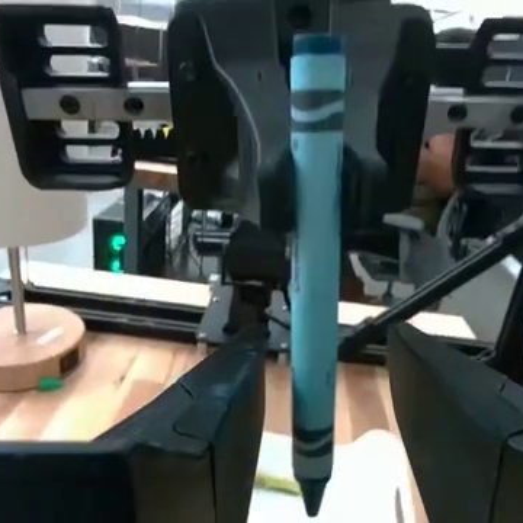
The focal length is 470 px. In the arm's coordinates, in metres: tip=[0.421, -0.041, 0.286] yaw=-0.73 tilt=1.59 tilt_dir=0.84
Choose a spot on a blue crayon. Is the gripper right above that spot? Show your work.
Blue crayon: at (314, 262)
Going straight down, the gripper lands at: (331, 347)
Offset right in the picture ≈ -0.008 m
Offset up in the picture ≈ -0.009 m (measured parallel to the ground, though from here the point appears above the landing spot)
Picture right, in the arm's axes = (cos(yaw), sin(yaw)) = (cos(-0.73), sin(-0.73)) = (0.745, -0.667)
Picture up, in the arm's axes = (-sin(yaw), cos(yaw)) = (0.667, 0.745)
Move = offset right × picture right + offset up × picture up = -0.008 × (0.745, -0.667) + (-0.009) × (0.667, 0.745) = (-0.012, -0.001) m
New position = tip + move = (0.421, -0.041) + (-0.012, -0.001) = (0.409, -0.042) m
Length of the move = √((-0.012)² + (-0.001)²) = 0.012 m
Lined up (within 0.02 m)? 0.012 < 0.02, so yes
